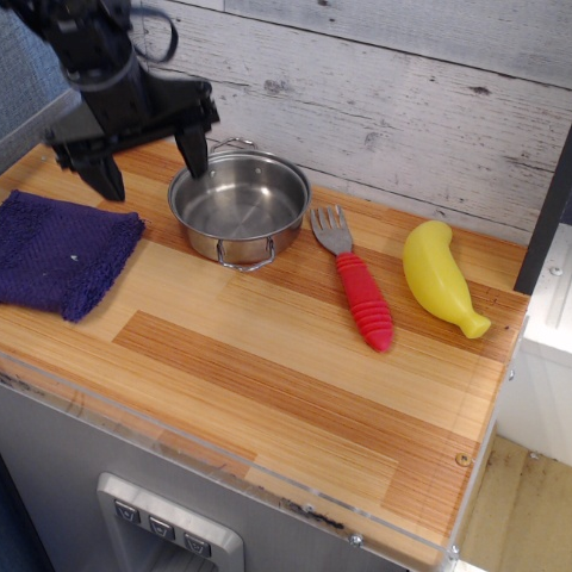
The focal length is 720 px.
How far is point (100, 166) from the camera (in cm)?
43.3
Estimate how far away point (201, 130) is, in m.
0.430
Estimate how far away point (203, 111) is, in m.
0.429
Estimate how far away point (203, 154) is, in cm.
44.4
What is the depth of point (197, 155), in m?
0.444
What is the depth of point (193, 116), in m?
0.425
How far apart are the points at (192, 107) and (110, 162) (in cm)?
7.3
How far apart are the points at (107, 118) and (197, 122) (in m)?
0.052
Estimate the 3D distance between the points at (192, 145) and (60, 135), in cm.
7.7
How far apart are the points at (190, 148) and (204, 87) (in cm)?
3.9
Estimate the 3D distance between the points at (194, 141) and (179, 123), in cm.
1.4
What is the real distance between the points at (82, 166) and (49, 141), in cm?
2.4
